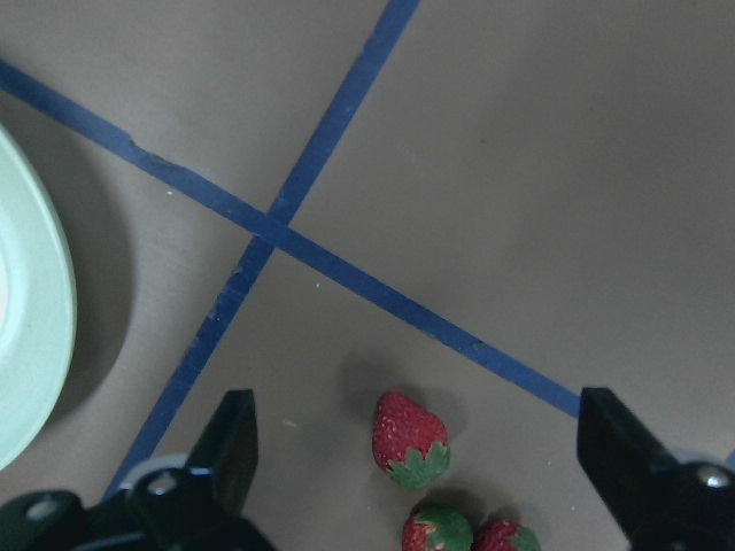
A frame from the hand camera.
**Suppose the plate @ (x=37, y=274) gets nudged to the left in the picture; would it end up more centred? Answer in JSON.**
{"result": "no"}

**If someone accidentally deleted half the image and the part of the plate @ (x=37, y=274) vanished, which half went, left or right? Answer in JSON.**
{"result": "left"}

